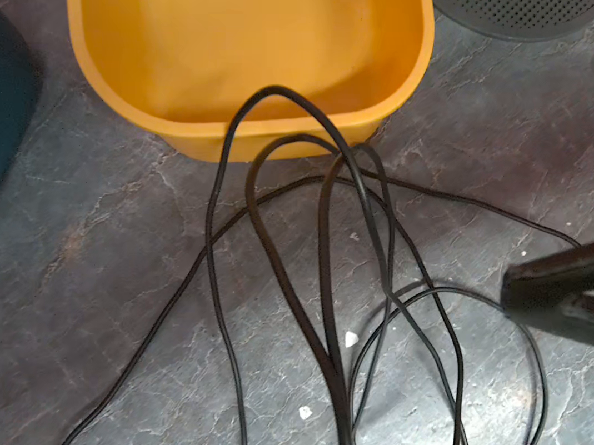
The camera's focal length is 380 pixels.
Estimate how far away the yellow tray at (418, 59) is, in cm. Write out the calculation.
Real size ≈ 15.9 cm
Edge pixels: (74, 53), (431, 53)
Size in pixels = 431 - 74 = 357 px
Depth = focal length * real size / size in pixels = 380 * 15.9 / 357 = 16.9 cm
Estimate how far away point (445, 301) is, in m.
0.24
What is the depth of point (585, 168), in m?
0.26
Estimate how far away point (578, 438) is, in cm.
24.2
